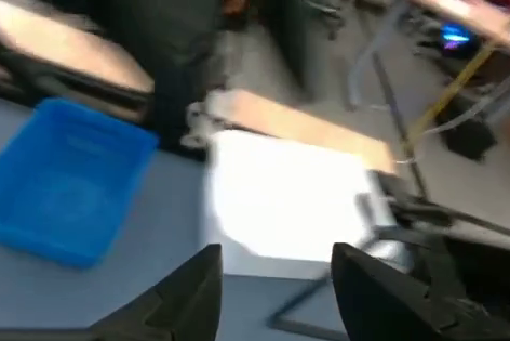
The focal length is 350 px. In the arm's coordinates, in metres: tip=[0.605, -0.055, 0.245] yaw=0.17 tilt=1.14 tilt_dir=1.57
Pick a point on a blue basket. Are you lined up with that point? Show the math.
Blue basket: pixel (44, 200)
Where the gripper would land if lowered straight down: below the picture
Gap right in the picture ≈ -0.140 m
Gap up in the picture ≈ 0.171 m
Picture right, in the arm's axes = (cos(yaw), sin(yaw)) = (cos(0.17), sin(0.17)) = (0.986, 0.169)
Picture up, in the arm's axes = (-sin(yaw), cos(yaw)) = (-0.169, 0.986)
Move = gap right × picture right + gap up × picture up = -0.140 × (0.986, 0.169) + 0.171 × (-0.169, 0.986) = (-0.167, 0.145) m
Goal = tip + move = (0.605, -0.055) + (-0.167, 0.145) = (0.438, 0.090) m
Length of the move = √((-0.167)² + 0.145²) = 0.221 m
Lined up (within 0.02 m)? 0.221 ≥ 0.02, so no
